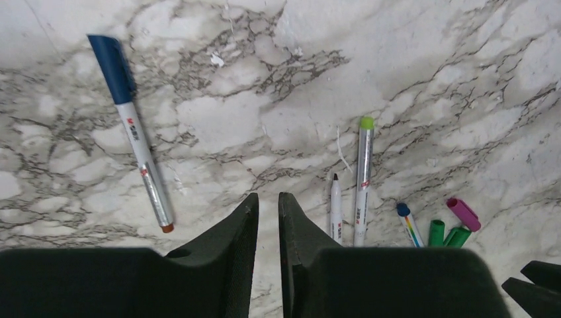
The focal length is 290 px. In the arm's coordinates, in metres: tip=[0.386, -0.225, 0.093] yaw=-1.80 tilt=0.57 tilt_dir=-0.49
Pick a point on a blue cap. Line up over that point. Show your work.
Blue cap: pixel (106, 46)
Where the gripper would land: (256, 156)
Offset right in the picture ≈ -0.088 m
Offset up in the picture ≈ 0.077 m
Picture right, in the arm's axes = (cos(yaw), sin(yaw)) = (cos(-1.80), sin(-1.80)) = (-0.227, -0.974)
Picture up, in the arm's axes = (-sin(yaw), cos(yaw)) = (0.974, -0.227)
Move = offset right × picture right + offset up × picture up = -0.088 × (-0.227, -0.974) + 0.077 × (0.974, -0.227) = (0.095, 0.068) m
Target = tip + move = (0.386, -0.225) + (0.095, 0.068) = (0.481, -0.157) m
Length of the move = √(0.095² + 0.068²) = 0.117 m
Lined up before the move (within 0.02 m)? 0.117 ≥ 0.02, so no
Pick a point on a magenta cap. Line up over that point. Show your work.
Magenta cap: pixel (456, 205)
Where the gripper would land: (256, 156)
Offset right in the picture ≈ 0.176 m
Offset up in the picture ≈ -0.052 m
Picture right, in the arm's axes = (cos(yaw), sin(yaw)) = (cos(-1.80), sin(-1.80)) = (-0.227, -0.974)
Picture up, in the arm's axes = (-sin(yaw), cos(yaw)) = (0.974, -0.227)
Move = offset right × picture right + offset up × picture up = 0.176 × (-0.227, -0.974) + (-0.052) × (0.974, -0.227) = (-0.091, -0.160) m
Target = tip + move = (0.386, -0.225) + (-0.091, -0.160) = (0.295, -0.385) m
Length of the move = √((-0.091)² + (-0.160)²) = 0.184 m
Lined up before the move (within 0.02 m)? 0.184 ≥ 0.02, so no
